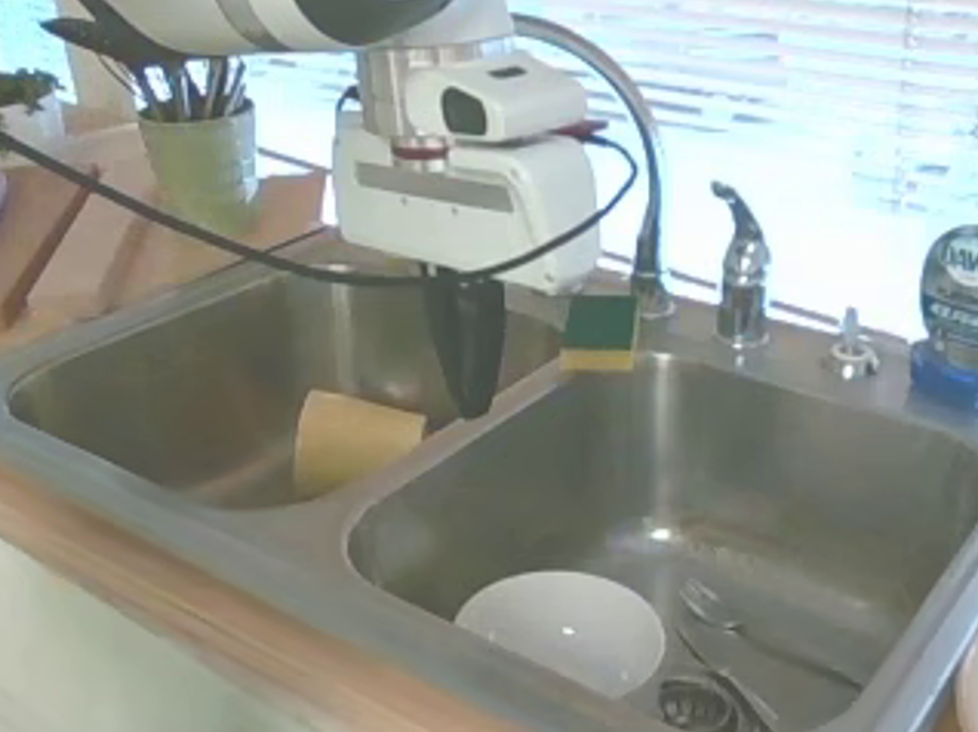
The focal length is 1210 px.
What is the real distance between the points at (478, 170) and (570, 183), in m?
0.053
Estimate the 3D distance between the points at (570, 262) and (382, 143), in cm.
14.7
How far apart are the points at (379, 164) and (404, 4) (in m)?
0.166
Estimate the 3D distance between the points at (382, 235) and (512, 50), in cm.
14.3
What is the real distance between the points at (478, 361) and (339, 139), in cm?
15.7
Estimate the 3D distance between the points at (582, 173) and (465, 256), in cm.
8.7
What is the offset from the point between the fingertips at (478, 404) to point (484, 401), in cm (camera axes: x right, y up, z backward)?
0.5, 0.2, 0.9
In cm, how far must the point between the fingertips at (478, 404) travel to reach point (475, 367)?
3.4
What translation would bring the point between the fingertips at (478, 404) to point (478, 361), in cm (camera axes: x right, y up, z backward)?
0.3, 2.7, 2.5
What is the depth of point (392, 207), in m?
0.704
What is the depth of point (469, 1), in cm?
62.0
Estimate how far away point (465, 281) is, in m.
0.686
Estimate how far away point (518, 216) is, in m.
0.625
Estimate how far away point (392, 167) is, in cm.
69.7
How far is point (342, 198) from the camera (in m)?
0.739
